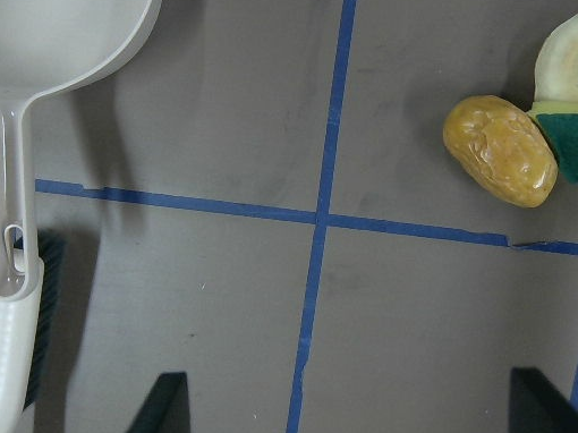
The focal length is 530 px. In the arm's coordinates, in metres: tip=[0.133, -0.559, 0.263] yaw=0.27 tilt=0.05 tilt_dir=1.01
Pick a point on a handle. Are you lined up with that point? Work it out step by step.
Handle: pixel (7, 173)
Going straight down, the gripper lands at: (314, 242)
Gap right in the picture ≈ -0.198 m
Gap up in the picture ≈ 0.061 m
Picture right, in the arm's axes = (cos(yaw), sin(yaw)) = (cos(0.27), sin(0.27)) = (0.964, 0.267)
Picture up, in the arm's axes = (-sin(yaw), cos(yaw)) = (-0.267, 0.964)
Move = gap right × picture right + gap up × picture up = -0.198 × (0.964, 0.267) + 0.061 × (-0.267, 0.964) = (-0.207, 0.006) m
New position = tip + move = (0.133, -0.559) + (-0.207, 0.006) = (-0.074, -0.553) m
Distance to move = √((-0.207)² + 0.006²) = 0.207 m
Lined up (within 0.02 m)? 0.207 ≥ 0.02, so no
